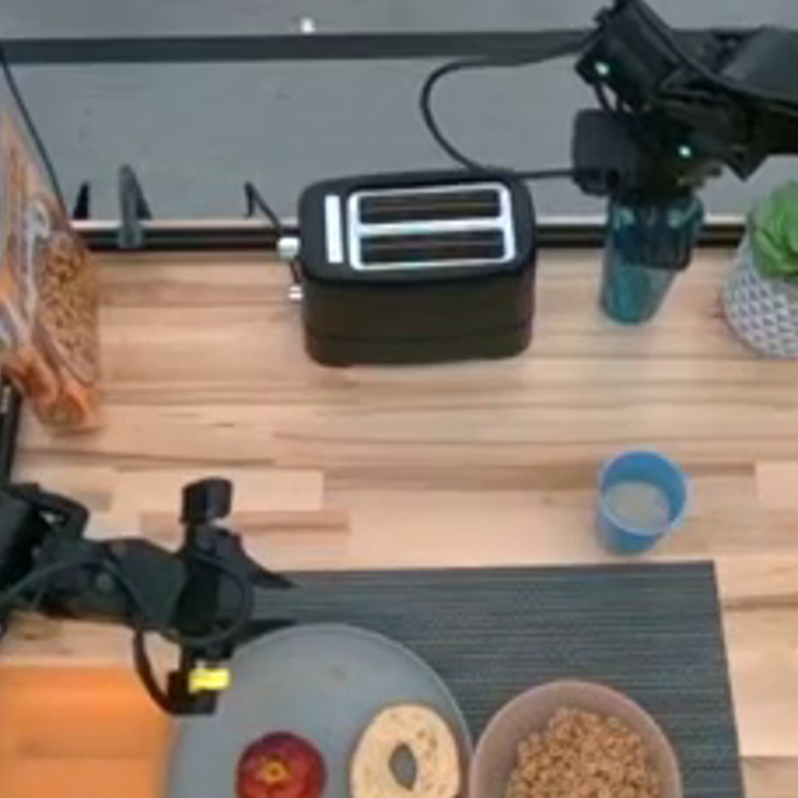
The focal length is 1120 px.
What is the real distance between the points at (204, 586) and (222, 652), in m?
0.078
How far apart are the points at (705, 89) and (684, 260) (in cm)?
18.9
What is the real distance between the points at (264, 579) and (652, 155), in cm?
45.6
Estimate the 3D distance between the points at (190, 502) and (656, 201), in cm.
45.2
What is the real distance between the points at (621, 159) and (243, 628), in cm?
47.6
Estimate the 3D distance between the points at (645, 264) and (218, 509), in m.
0.397
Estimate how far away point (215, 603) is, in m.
0.796
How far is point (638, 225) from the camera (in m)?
0.912
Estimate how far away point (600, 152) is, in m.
0.891
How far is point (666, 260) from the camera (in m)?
0.914
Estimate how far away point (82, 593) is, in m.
0.738
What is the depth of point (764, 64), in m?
0.739
